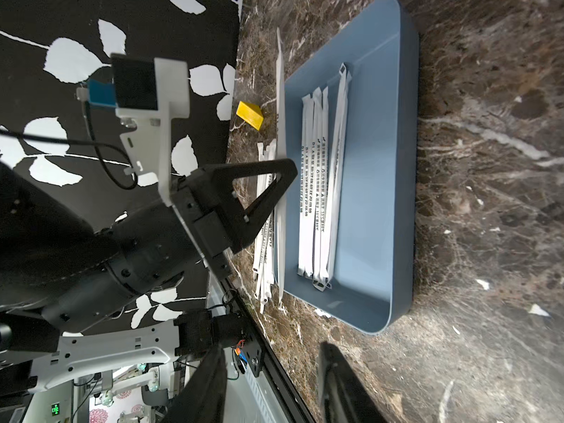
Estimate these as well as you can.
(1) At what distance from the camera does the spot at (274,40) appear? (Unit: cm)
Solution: 45.2 centimetres
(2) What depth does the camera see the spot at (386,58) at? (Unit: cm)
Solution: 24.7 centimetres
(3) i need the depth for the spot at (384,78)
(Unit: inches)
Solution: 9.8 inches
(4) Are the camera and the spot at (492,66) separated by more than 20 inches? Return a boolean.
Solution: false
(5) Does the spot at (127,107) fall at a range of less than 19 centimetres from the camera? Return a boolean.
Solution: true
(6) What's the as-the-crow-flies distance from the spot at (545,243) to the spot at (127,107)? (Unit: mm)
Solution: 271 millimetres
